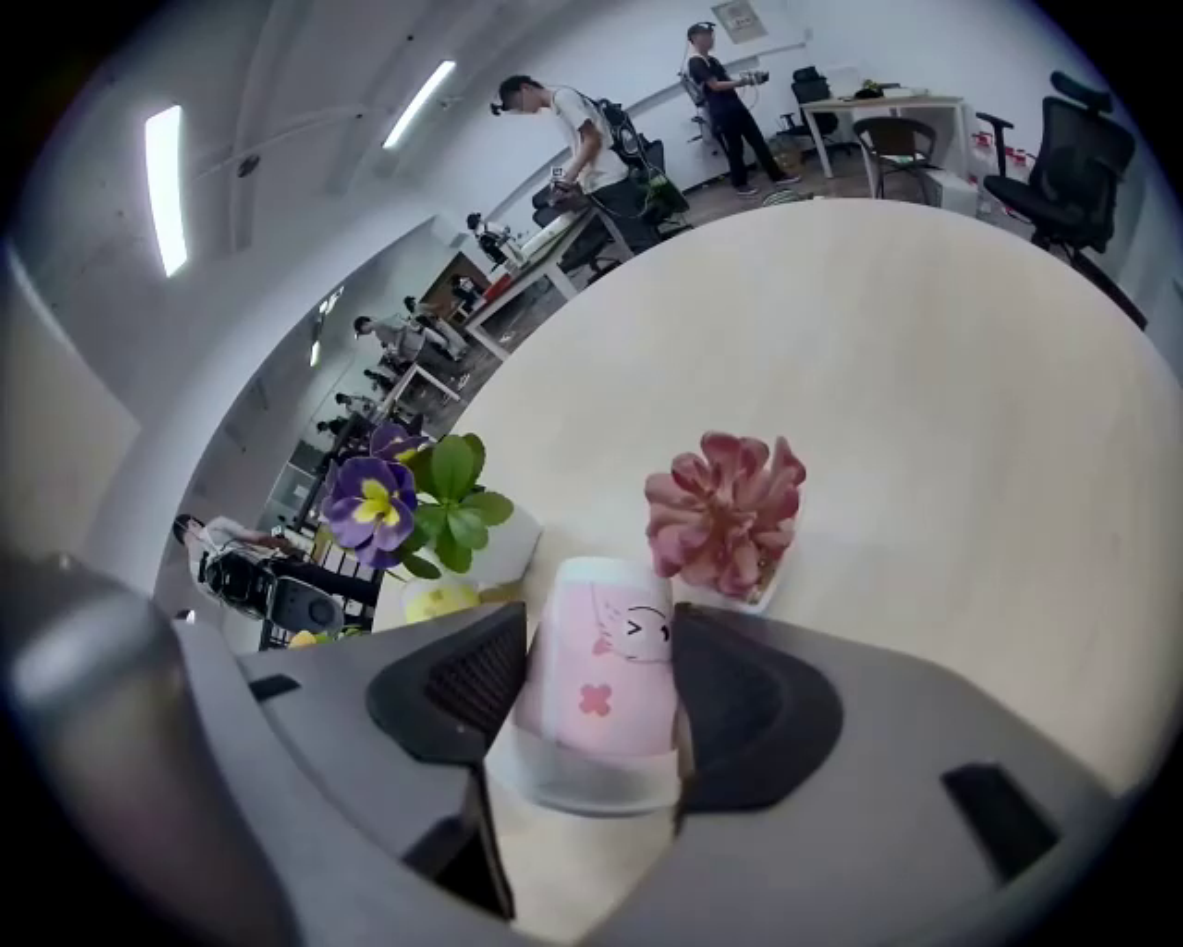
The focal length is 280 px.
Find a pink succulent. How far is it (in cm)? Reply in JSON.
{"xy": [727, 509], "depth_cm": 8.0}
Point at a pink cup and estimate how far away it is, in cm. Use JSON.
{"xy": [596, 718], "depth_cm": 6.7}
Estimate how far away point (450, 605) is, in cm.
18.2
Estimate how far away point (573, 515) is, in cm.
22.2
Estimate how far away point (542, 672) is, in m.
0.08
